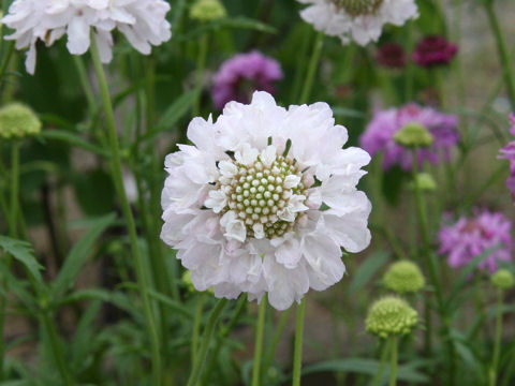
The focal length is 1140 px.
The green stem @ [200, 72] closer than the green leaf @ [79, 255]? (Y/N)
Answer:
N
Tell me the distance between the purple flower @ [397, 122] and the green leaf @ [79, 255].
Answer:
~178 mm
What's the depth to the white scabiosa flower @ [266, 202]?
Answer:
~308 mm
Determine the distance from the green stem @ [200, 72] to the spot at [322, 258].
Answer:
~208 mm
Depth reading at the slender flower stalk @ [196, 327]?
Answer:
~388 mm
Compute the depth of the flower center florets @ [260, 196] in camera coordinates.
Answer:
~308 mm
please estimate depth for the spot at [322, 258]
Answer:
~307 mm
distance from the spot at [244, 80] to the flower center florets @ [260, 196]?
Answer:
~277 mm
